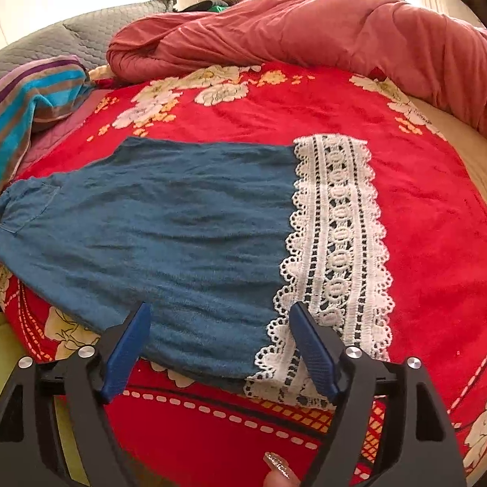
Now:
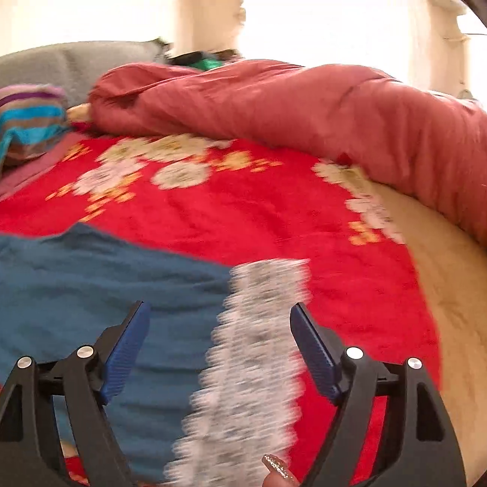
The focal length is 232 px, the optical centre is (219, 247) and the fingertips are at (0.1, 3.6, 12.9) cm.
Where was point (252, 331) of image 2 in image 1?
[331, 195]
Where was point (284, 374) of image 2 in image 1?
[372, 235]
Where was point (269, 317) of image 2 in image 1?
[344, 183]
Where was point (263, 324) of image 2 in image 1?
[341, 189]
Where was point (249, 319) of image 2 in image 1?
[324, 186]
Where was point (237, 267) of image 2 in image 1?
[301, 138]
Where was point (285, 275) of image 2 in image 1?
[349, 146]
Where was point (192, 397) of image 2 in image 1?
[282, 266]
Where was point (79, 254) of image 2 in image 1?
[132, 164]
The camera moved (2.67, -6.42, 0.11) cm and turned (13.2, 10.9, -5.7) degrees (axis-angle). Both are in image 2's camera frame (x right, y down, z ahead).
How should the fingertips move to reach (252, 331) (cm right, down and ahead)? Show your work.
In image 1: (331, 195)
Lens distortion: too large to triangulate
Estimated depth: about 17.1 cm
Right of the camera: about 2.6 cm
Down from the camera: about 6.5 cm
From the fingertips = (right, down, depth) - fingertips = (2.6, 6.5, 17.1) - (0.1, 3.6, 12.9) = (2.5, 2.9, 4.2) cm
Between the fingers? no
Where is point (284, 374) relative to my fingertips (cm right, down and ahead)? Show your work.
In image 1: (372, 235)
Lens distortion: too large to triangulate
Estimated depth: about 14.2 cm
Right of the camera: about 4.6 cm
Down from the camera: about 9.0 cm
From the fingertips = (right, down, depth) - fingertips = (4.6, 9.0, 14.2) - (0.1, 3.6, 12.9) = (4.5, 5.4, 1.3) cm
Between the fingers? no
